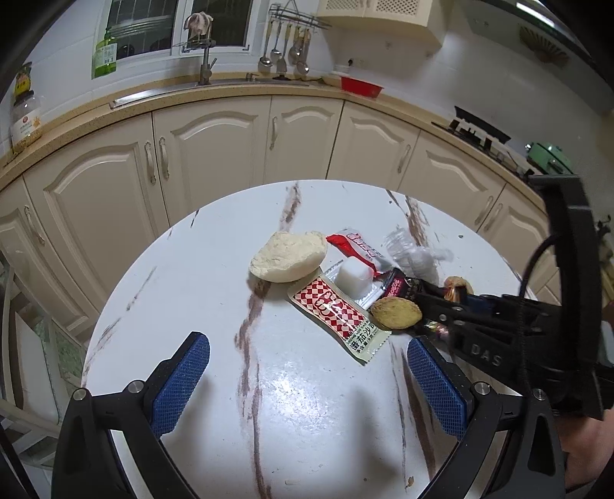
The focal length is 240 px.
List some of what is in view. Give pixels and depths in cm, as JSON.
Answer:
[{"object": "round marble table", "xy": [307, 403], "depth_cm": 15.1}]

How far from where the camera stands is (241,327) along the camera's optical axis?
0.599 ft

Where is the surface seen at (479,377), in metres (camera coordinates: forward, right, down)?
(0.177, 0.160, 0.099)

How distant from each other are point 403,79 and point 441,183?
0.894 m

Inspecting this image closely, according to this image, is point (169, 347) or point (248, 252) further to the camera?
point (248, 252)

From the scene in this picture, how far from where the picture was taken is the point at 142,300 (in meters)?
0.179

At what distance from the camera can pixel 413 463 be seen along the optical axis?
0.126 meters

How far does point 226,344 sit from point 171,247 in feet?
0.412

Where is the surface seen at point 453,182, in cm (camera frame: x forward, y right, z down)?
(82.1, 57.7, -36.8)

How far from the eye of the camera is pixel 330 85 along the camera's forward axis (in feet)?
4.021

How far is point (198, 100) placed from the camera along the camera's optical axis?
21.27 inches

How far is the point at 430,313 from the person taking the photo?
0.593ft

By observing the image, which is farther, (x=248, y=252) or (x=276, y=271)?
(x=248, y=252)

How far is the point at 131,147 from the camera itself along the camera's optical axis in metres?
0.480

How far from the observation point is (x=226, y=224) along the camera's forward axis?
261mm

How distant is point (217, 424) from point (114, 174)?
71.6 centimetres

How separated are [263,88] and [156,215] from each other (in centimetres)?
56.1

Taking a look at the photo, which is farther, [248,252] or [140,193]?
[140,193]
